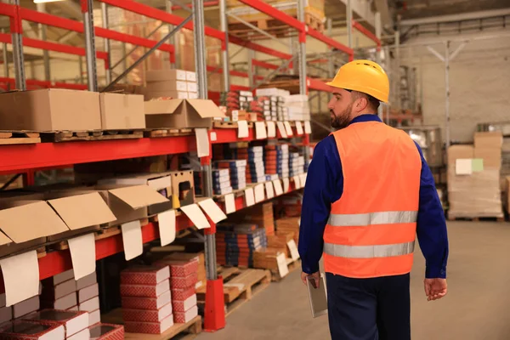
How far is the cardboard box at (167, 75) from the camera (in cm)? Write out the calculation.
Opposite edges: (145, 75), (186, 74)
Actual size ≈ 35.9 cm
Size in pixels = √((186 - 145)² + (75 - 74)²) = 41 px
Focal length ≈ 540 px
Distance = focal length × actual size / size in pixels = 540 × 35.9 / 41 = 472.8 cm
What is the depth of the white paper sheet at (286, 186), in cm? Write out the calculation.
Opposite edges: (285, 177), (287, 192)
Actual size ≈ 19.5 cm
Size in pixels = √((287 - 285)² + (192 - 177)²) = 15 px
Distance = focal length × actual size / size in pixels = 540 × 19.5 / 15 = 702.0 cm
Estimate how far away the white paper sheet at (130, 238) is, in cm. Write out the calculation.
Opposite edges: (129, 222), (134, 258)
Actual size ≈ 25.7 cm
Size in pixels = √((134 - 129)² + (258 - 222)²) = 36 px
Distance = focal length × actual size / size in pixels = 540 × 25.7 / 36 = 385.5 cm
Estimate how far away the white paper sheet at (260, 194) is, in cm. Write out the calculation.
Opposite edges: (258, 183), (260, 202)
Actual size ≈ 20.6 cm
Size in pixels = √((260 - 258)² + (202 - 183)²) = 19 px
Distance = focal length × actual size / size in pixels = 540 × 20.6 / 19 = 585.5 cm
